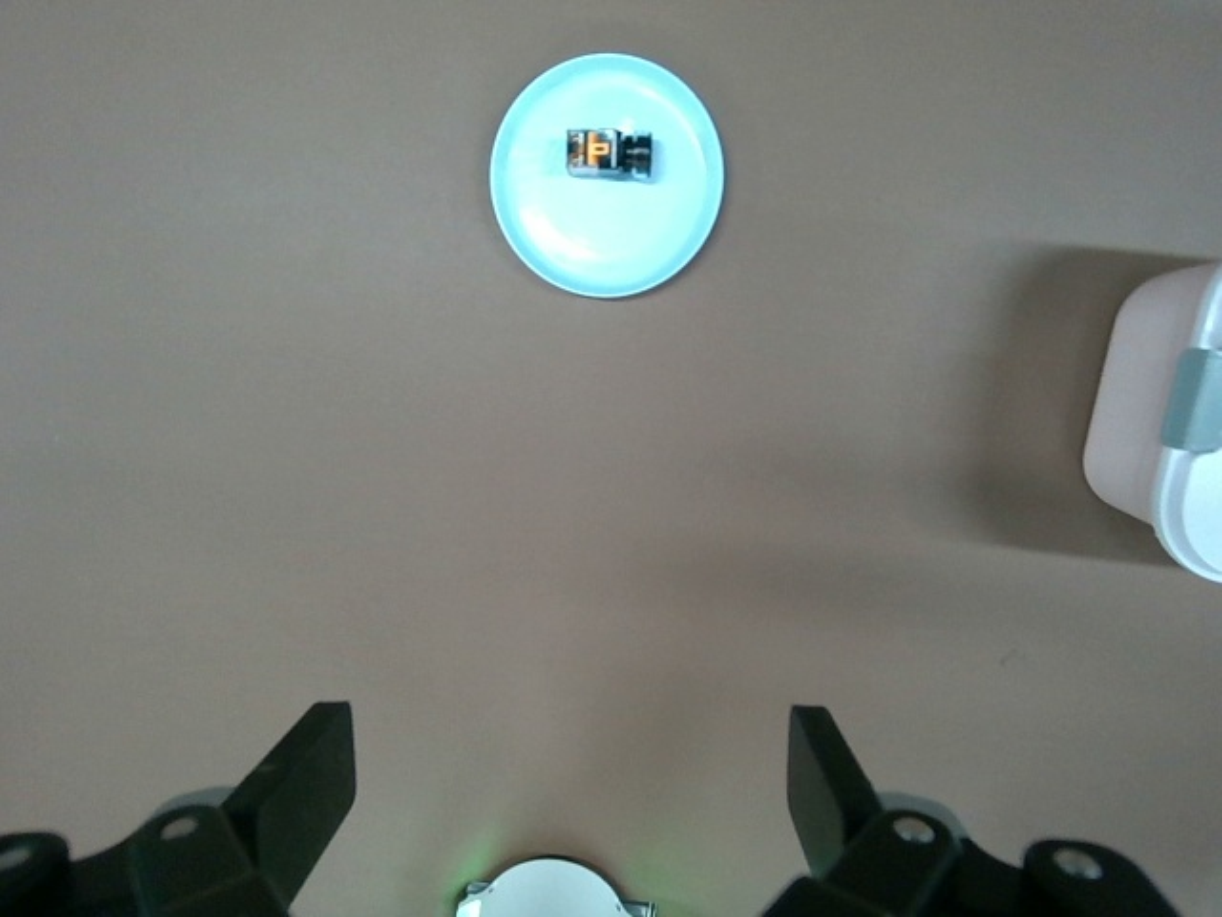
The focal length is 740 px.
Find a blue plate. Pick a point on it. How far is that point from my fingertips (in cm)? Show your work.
Where the fingertips would meet: pixel (570, 746), depth ≈ 16.4 cm
Blue plate: pixel (600, 237), depth ≈ 60.8 cm
Forward = object depth - fingertip depth = 60.8 - 16.4 = 44.4 cm
Right of the fingertips ≈ -0.3 cm
Down from the fingertips ≈ -25.0 cm
Distance = √(forward² + right² + down²) = √(44.4² + (-0.3)² + (-25.0)²) = 51.0 cm
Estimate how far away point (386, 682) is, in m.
0.69
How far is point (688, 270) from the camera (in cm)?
61.5
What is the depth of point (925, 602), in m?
0.66
